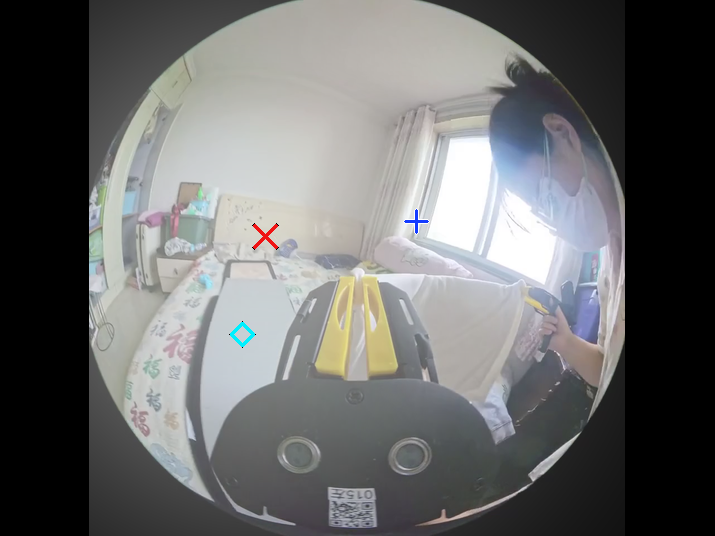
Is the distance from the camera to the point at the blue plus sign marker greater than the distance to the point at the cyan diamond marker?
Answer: Yes.
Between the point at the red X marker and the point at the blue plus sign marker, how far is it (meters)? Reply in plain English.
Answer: As the crow flies, the point at the blue plus sign marker to the point at the red X marker is 2.29 m.
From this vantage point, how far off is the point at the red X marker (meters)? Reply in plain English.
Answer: In this image, the depth of the point at the red X marker is roughly 2.05 m.
